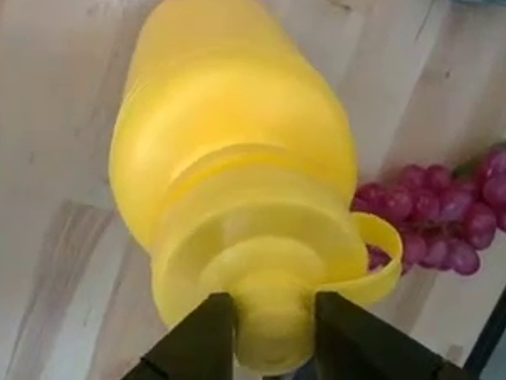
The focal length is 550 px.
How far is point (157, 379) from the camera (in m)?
0.069
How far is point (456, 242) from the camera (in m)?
0.316
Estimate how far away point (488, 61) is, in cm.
32.1
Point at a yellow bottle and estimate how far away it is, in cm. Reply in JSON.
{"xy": [231, 150], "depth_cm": 12.6}
